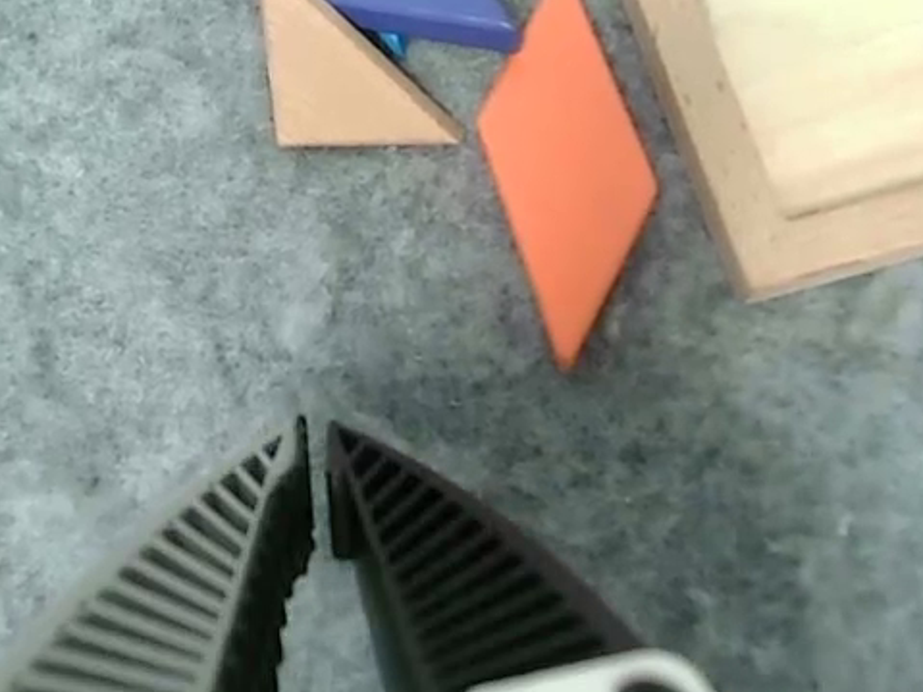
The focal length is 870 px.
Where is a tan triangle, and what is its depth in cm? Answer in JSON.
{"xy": [334, 81], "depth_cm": 14.7}
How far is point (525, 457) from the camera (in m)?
0.14
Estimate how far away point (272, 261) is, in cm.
15.1
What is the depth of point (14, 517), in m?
0.14
